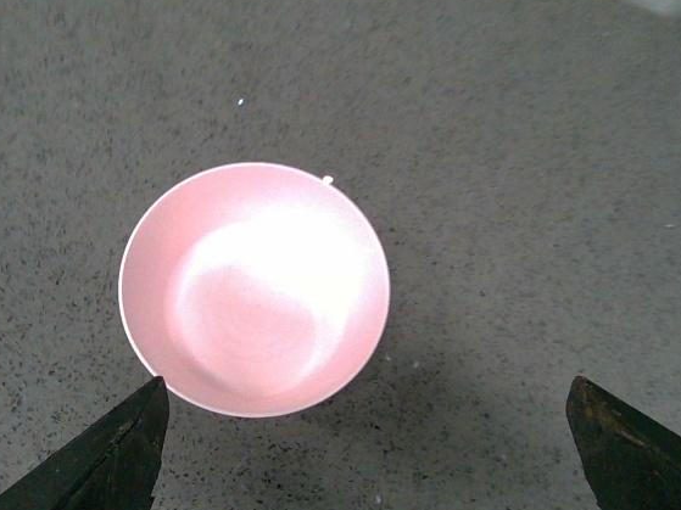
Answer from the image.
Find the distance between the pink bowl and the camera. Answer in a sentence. The depth is 26.3 cm.
